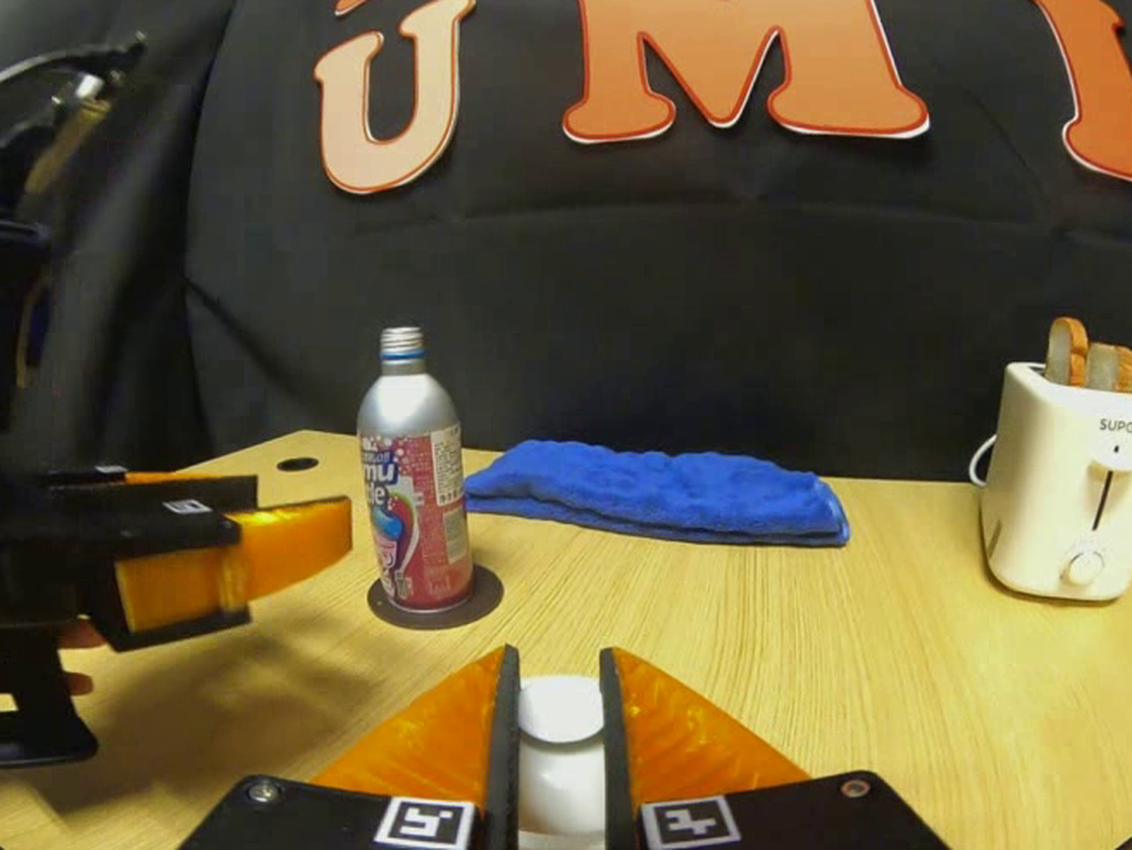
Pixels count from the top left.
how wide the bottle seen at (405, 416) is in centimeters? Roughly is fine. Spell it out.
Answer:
Six centimetres
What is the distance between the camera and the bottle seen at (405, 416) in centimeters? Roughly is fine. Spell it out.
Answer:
Twenty-nine centimetres
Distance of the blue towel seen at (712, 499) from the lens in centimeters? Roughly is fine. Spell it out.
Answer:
Forty-seven centimetres
